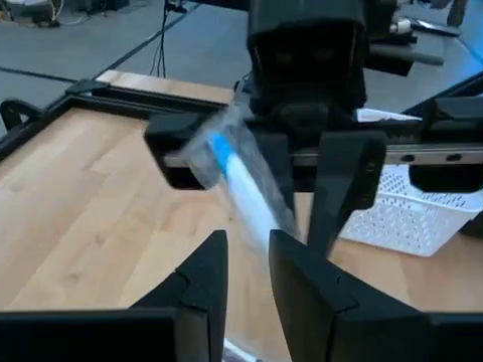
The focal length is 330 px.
Is it a move to the right to line the TCP up with the basket located at (413, 220)?

yes

Going 32 centimetres along the direction the fingers point: short of the basket located at (413, 220) still?

no

